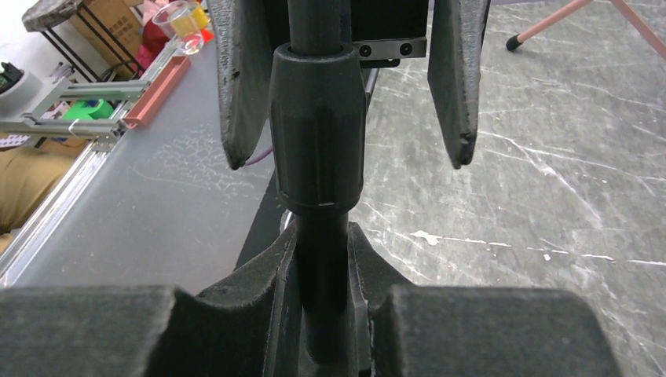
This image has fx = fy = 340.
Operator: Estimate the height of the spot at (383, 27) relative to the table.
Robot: 306 mm.
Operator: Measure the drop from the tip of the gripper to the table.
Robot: 273 mm.
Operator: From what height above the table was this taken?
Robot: 402 mm.
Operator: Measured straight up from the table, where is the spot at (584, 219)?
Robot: 0 mm.
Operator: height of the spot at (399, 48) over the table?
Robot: 298 mm.
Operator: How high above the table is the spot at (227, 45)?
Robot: 347 mm.
